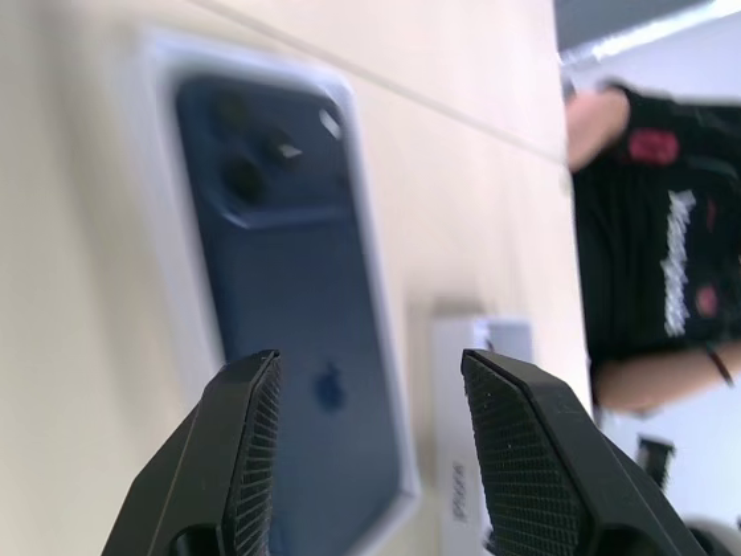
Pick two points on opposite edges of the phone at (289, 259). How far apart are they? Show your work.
True size ≈ 16.8 cm
Opposite edges: (255, 83), (346, 555)
Size in the image = √((346 − 255)² + (555 − 83)²) = 481 px
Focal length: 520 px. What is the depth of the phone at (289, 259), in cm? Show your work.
Depth = focal length × true size ÷ size in the image = 520 × 16.8 ÷ 481 = 18.2 cm
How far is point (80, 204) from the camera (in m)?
0.132
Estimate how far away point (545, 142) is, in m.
0.478
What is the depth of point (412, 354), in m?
0.262
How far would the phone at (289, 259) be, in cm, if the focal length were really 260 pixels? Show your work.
Depth = focal length × true size ÷ size in the image = 260 × 16.8 ÷ 481 = 9.1 cm
